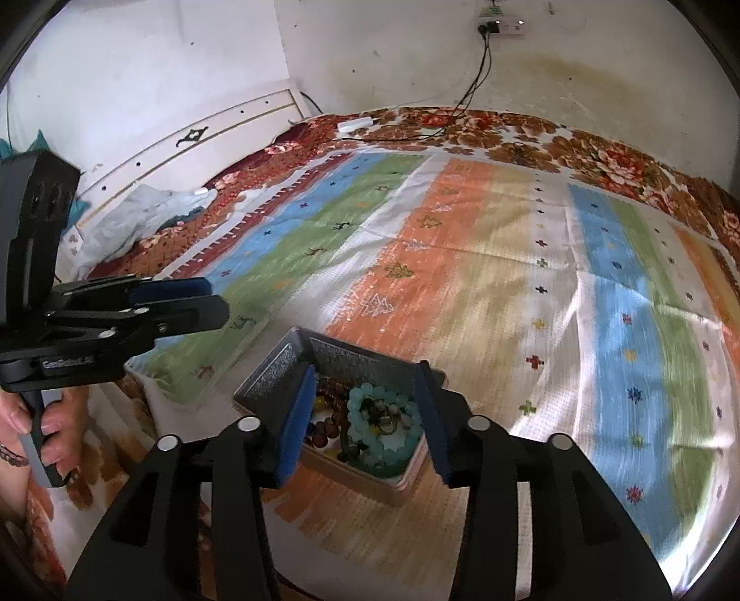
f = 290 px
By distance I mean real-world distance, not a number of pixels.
1. dist point (252, 252) to point (382, 442)? A rough figure will do. Say it as you would aloud.
fifteen inches
2. For this image, determine the depth of point (188, 281). A rough figure will do. Say it as you would aloud.
six inches
3. point (252, 252) further than 31 inches from cam
no
